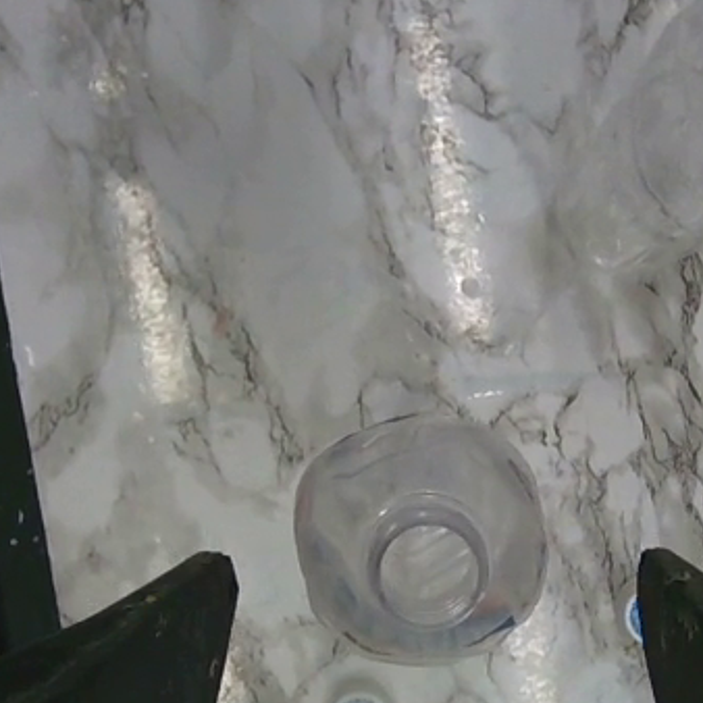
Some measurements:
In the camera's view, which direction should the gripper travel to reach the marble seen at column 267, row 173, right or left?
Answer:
left
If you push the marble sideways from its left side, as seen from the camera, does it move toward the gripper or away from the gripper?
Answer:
toward the gripper
